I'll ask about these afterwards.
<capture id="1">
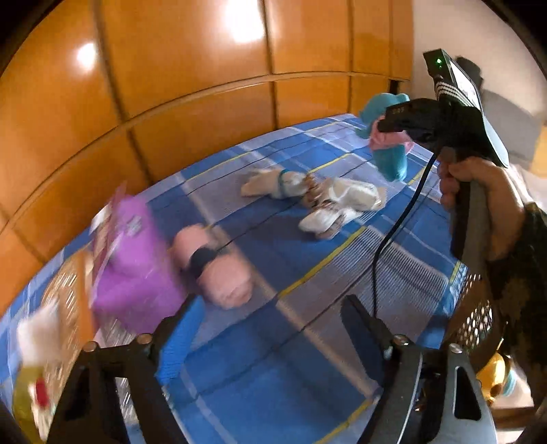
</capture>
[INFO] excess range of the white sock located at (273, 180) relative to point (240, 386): 0.142 m
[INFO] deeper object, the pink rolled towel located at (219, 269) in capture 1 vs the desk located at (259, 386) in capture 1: the pink rolled towel
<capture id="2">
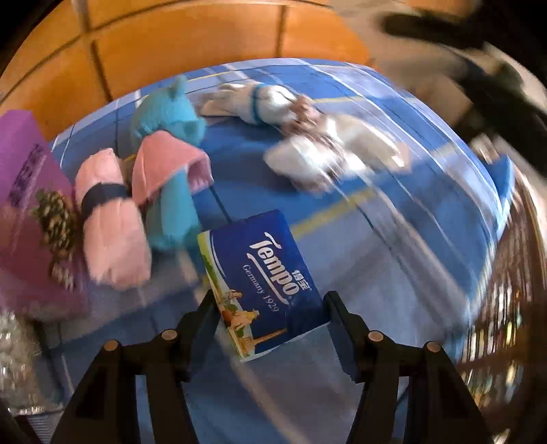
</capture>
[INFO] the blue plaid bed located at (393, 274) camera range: 0.132 m
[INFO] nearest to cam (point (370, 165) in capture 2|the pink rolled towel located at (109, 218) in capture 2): the pink rolled towel located at (109, 218) in capture 2
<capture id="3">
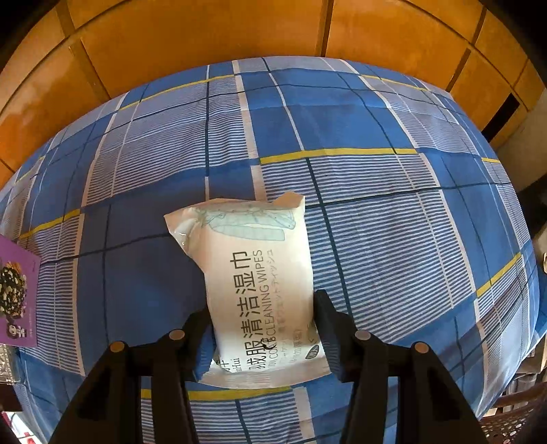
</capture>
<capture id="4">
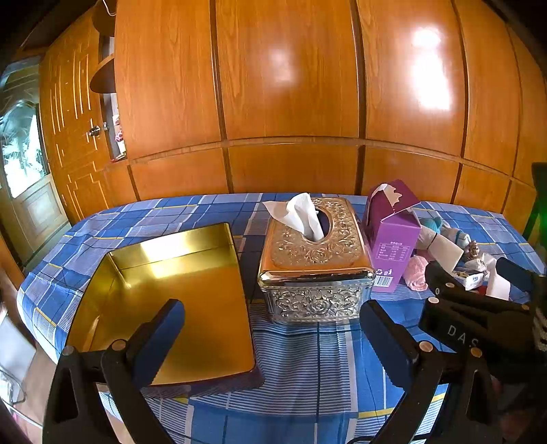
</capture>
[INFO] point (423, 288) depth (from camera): 0.268 m
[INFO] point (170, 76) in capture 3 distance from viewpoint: 0.207 m
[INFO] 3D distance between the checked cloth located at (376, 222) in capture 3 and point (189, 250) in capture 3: 0.120 m
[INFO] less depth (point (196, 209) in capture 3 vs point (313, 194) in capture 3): point (196, 209) in capture 3
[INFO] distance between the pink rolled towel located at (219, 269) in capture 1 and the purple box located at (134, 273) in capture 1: 0.102 m
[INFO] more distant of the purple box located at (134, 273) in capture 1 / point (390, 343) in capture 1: the purple box located at (134, 273) in capture 1
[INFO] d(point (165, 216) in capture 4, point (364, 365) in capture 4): 0.564 m
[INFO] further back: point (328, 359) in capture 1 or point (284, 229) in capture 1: point (284, 229) in capture 1
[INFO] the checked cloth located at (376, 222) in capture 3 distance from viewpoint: 0.133 m
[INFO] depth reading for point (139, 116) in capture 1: 0.318 m
